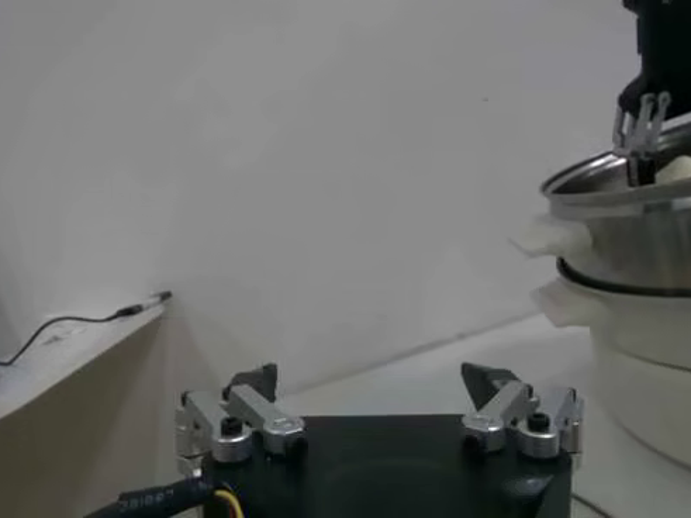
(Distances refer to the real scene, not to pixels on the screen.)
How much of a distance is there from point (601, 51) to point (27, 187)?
2.807 ft

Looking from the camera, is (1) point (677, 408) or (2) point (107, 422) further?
(2) point (107, 422)

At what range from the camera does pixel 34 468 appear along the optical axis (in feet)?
2.569

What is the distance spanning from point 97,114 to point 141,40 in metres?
0.125

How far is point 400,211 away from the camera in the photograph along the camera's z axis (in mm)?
680

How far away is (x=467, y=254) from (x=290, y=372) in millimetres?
331

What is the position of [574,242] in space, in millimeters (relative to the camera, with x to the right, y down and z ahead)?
(165, -12, 331)

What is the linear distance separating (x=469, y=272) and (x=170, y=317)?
46.7cm

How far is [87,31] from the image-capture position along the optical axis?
25.89 inches

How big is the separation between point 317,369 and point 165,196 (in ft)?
1.157

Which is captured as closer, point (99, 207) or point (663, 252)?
point (663, 252)

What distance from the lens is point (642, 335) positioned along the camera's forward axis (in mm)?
316

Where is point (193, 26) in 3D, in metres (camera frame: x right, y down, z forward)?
(-0.214, -0.327, 0.650)

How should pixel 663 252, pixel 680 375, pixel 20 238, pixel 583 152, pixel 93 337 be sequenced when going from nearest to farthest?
pixel 663 252 < pixel 680 375 < pixel 93 337 < pixel 583 152 < pixel 20 238

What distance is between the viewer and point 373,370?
0.704 meters

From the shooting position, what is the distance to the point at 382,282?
27.60 inches

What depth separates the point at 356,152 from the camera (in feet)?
2.191

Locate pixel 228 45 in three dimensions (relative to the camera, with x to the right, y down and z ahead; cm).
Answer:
(-16.5, -30.0, 65.1)

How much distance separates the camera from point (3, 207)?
0.707 m

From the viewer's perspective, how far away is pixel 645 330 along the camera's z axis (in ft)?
1.022

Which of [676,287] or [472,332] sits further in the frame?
[472,332]

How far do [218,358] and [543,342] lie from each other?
1.583 ft

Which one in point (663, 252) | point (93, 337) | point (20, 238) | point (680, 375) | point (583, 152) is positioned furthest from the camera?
point (20, 238)
